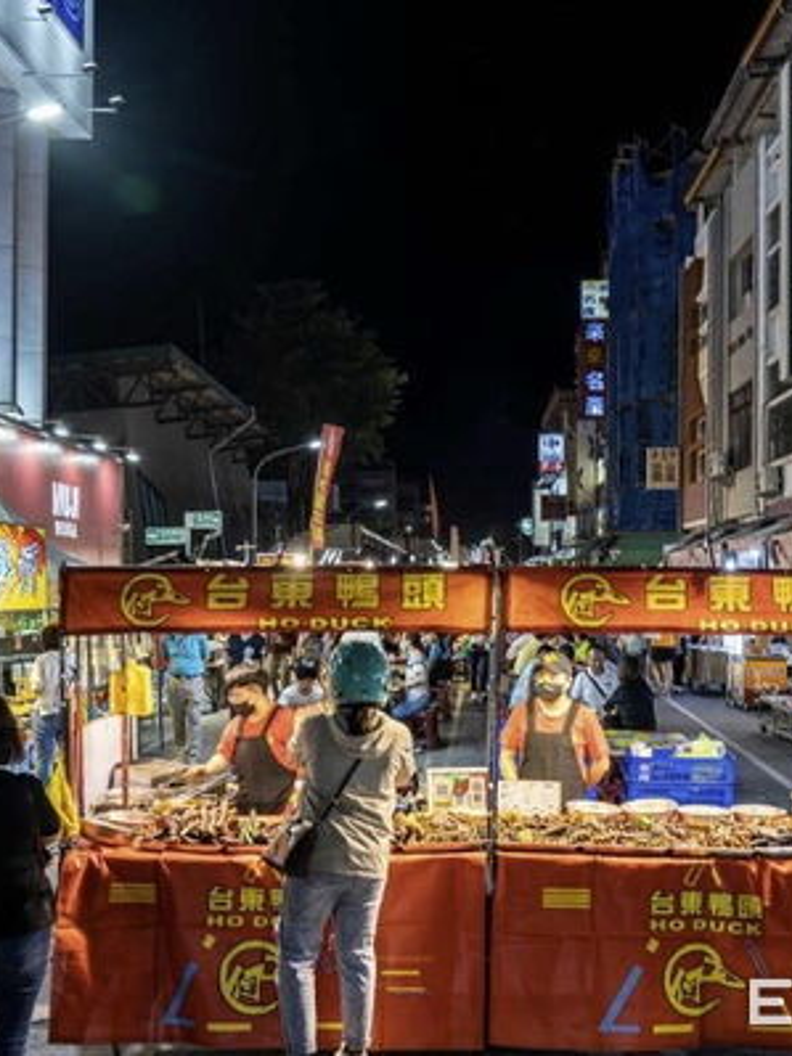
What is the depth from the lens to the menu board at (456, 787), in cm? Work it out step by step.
Edges: (424, 788), (488, 788)
Actual span across the view ≈ 40.6 cm
Span in the image = 488 − 424 = 64 px
Focal length ≈ 1260 px
Depth = focal length × actual span ÷ span in the image = 1260 × 40.6 ÷ 64 = 799.3 cm
